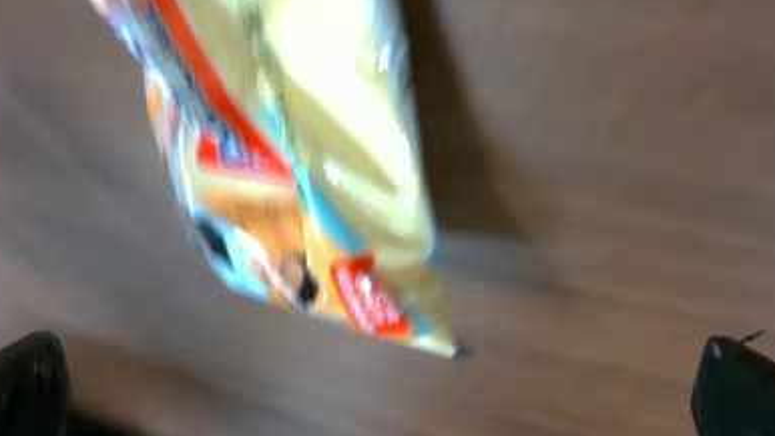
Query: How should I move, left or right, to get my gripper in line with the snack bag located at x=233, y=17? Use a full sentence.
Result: To line up with the snack bag located at x=233, y=17, the gripper must shift left.
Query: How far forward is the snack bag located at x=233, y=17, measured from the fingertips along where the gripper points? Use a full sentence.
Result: Ignoring sideways offset, the snack bag located at x=233, y=17 is ahead of the fingertips along the gripper's pointing direction by 94 mm.
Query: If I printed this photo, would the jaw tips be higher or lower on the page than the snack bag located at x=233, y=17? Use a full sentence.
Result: In the photo, the jaw tips appear lower than the snack bag located at x=233, y=17.
